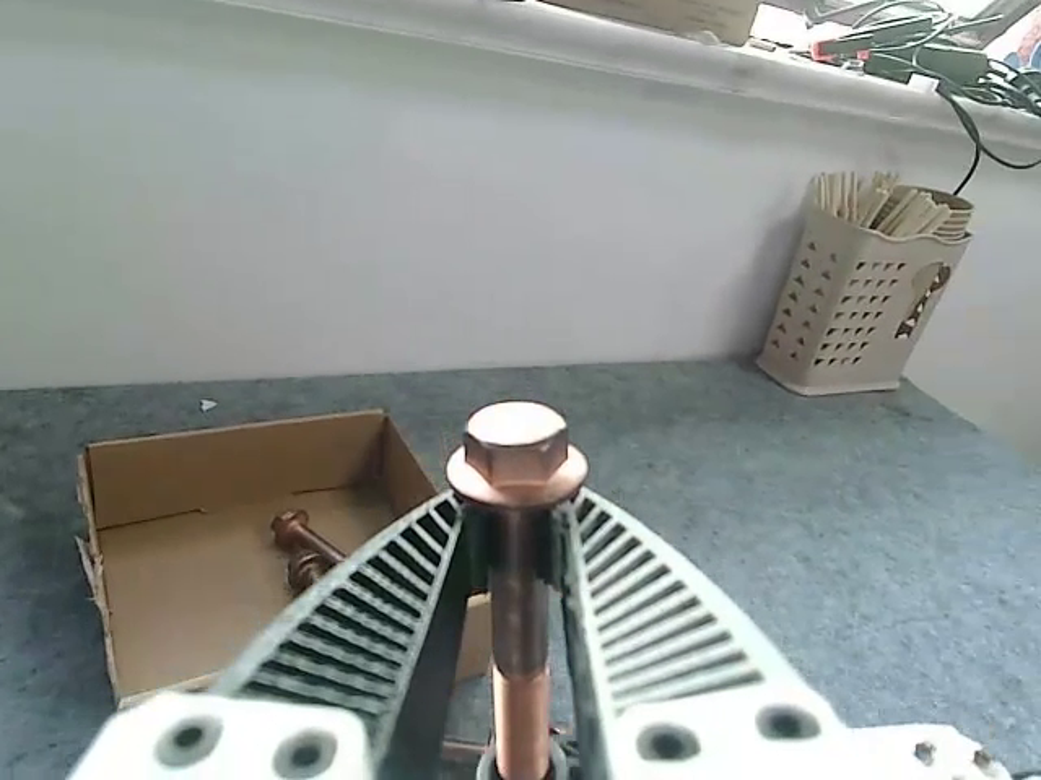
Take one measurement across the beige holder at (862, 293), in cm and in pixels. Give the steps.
Real size ≈ 15.2 cm
Opposite edges: (832, 392), (885, 237)
Size in pixels = √((885 − 832)² + (392 − 237)²) = 164 px
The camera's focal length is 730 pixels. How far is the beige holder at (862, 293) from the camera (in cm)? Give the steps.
Distance from the camera = focal length × real size ÷ size in pixels = 730 × 15.2 ÷ 164 = 67.7 cm
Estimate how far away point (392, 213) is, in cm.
49.6
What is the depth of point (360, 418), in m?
0.412
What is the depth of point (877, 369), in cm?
69.8
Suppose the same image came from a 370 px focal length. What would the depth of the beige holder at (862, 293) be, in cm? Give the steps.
Distance from the camera = focal length × real size ÷ size in pixels = 370 × 15.2 ÷ 164 = 34.3 cm
